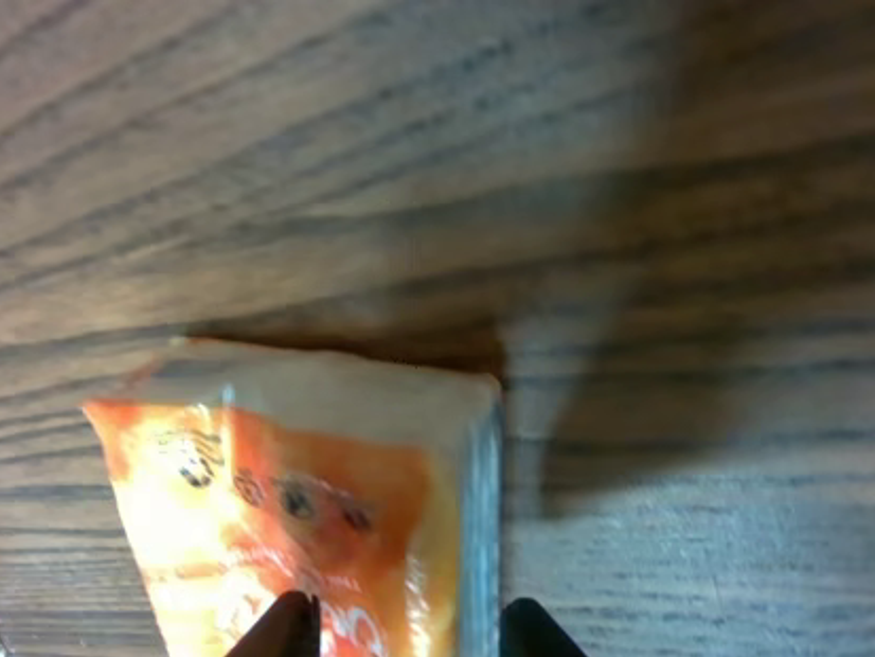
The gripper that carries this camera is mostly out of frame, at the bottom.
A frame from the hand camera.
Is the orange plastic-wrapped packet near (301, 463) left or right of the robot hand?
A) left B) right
A) left
